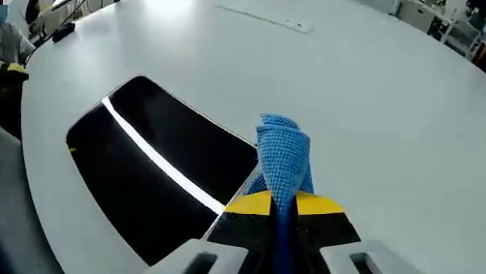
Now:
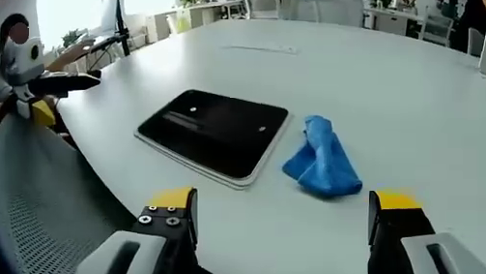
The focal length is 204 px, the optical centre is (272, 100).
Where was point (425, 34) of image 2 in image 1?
[448, 37]
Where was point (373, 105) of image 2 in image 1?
[387, 159]
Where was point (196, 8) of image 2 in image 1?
out of view
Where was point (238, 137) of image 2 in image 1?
[163, 189]
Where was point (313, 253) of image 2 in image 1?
out of view
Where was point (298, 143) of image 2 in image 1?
hidden
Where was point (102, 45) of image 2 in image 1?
out of view
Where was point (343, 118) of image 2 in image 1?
[336, 183]
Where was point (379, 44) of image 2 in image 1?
[407, 43]
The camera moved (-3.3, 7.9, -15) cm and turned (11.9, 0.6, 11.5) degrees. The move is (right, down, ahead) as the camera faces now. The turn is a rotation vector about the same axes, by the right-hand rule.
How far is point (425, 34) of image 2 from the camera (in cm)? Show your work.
Match in image 1: (448, 37)
Lens distortion: too large to triangulate
Estimated depth: about 217.2 cm
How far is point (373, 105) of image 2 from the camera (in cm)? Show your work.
Match in image 1: (387, 159)
Lens distortion: too large to triangulate
Estimated depth: about 35.3 cm
